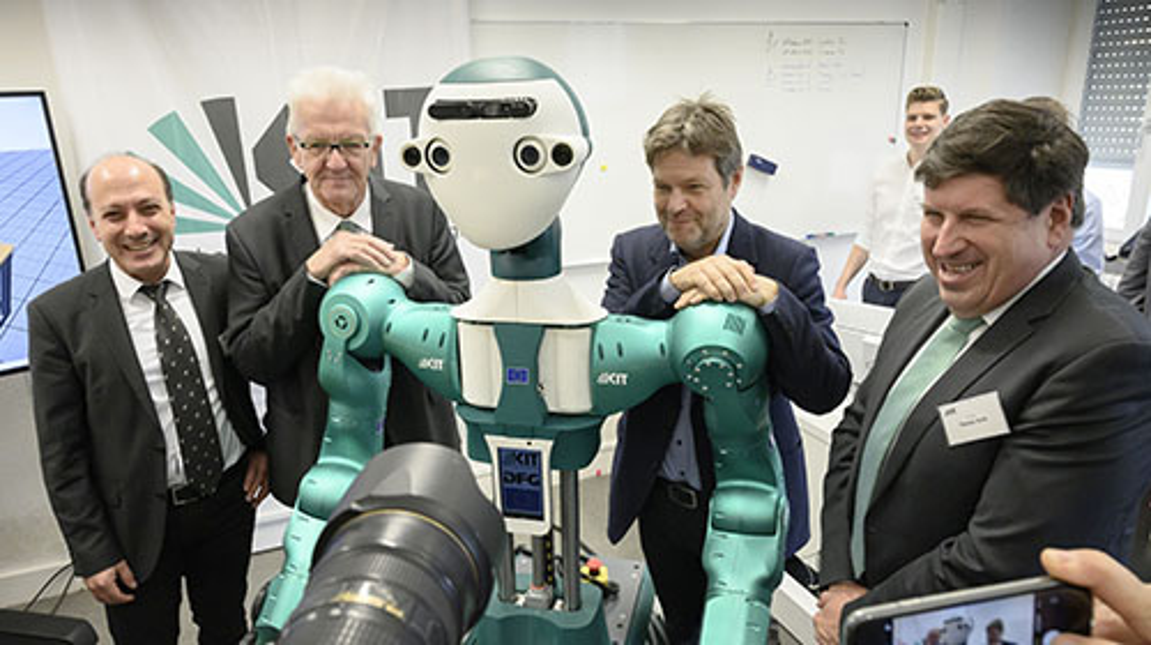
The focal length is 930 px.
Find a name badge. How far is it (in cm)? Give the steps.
Position in the image: (974, 420)
Opposite edges: (944, 425), (1002, 413)
Size in the image = sqrt((1002 - 944)^2 + (425 - 413)^2) = 59 px
Actual size ≈ 7.5 cm
Depth = focal length * actual size / size in the image = 930 * 7.5 / 59 = 118.2 cm
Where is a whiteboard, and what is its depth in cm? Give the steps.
Position in the image: (767, 100)
Opposite edges: (473, 49), (901, 118)
Size in the image = sqrt((901 - 473)^2 + (118 - 49)^2) = 434 px
Actual size ≈ 150.0 cm
Depth = focal length * actual size / size in the image = 930 * 150.0 / 434 = 321.4 cm
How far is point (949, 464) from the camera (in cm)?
122.1
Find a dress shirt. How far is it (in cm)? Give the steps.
Position in the image: (682, 425)
Opposite edges: (680, 480), (728, 217)
Size in the image = sqrt((728 - 680)^2 + (480 - 217)^2) = 267 px
Actual size ≈ 43.8 cm
Depth = focal length * actual size / size in the image = 930 * 43.8 / 267 = 152.6 cm
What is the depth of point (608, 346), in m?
1.208
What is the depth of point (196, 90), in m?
2.473
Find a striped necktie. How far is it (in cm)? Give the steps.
Position in the image: (898, 418)
Opposite edges: (852, 565), (954, 316)
Size in the image = sqrt((954 - 852)^2 + (565 - 316)^2) = 269 px
Actual size ≈ 37.6 cm
Depth = focal length * actual size / size in the image = 930 * 37.6 / 269 = 130.0 cm
